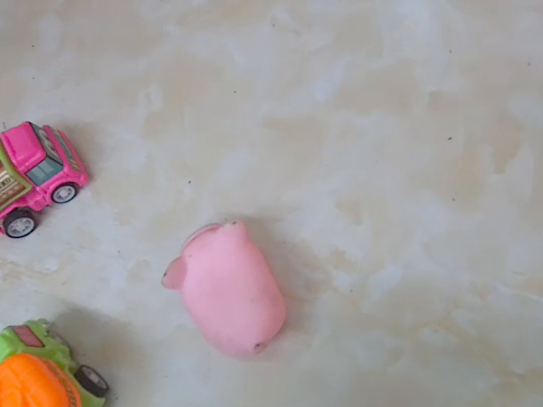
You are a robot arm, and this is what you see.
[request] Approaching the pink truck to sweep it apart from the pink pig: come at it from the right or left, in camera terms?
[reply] right
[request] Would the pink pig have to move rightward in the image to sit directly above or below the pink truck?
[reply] no
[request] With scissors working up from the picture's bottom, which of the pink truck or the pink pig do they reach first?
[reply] the pink pig
